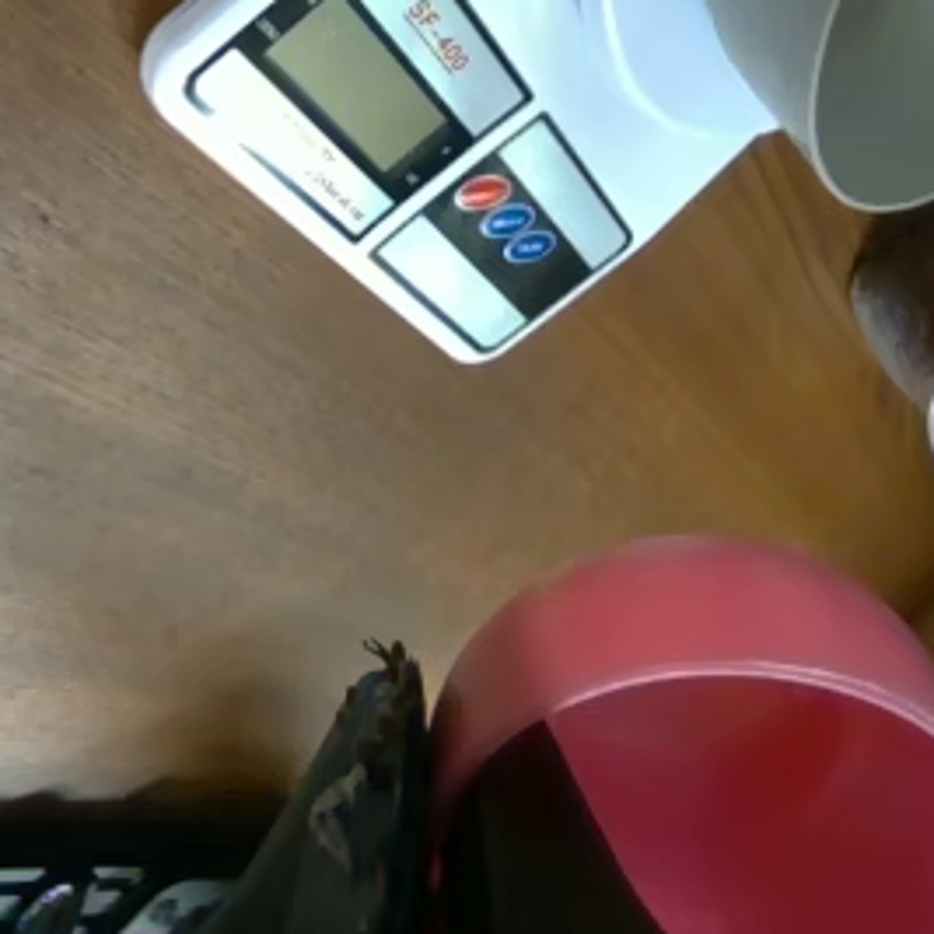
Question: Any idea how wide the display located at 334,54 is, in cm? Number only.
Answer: 2.0

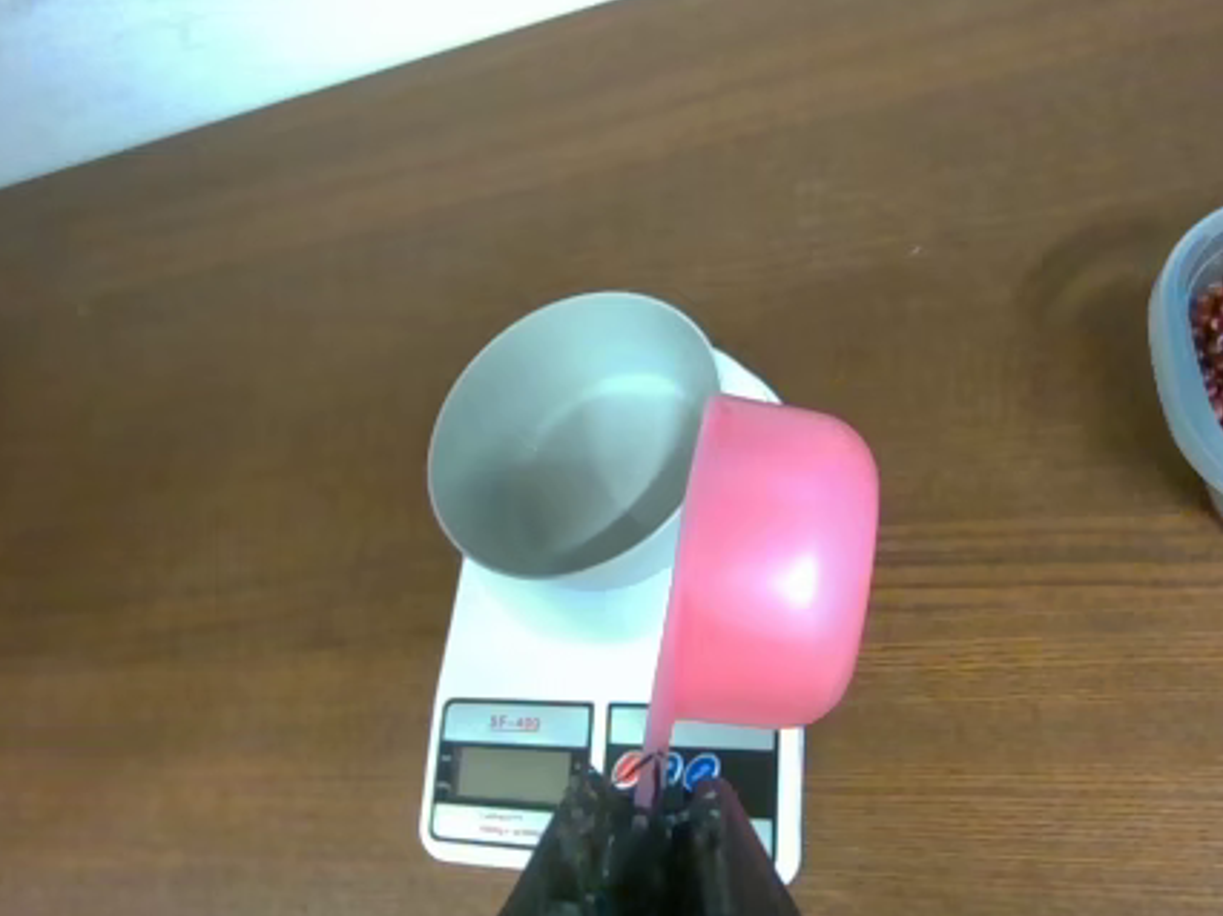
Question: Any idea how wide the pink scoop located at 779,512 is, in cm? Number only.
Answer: 2.3

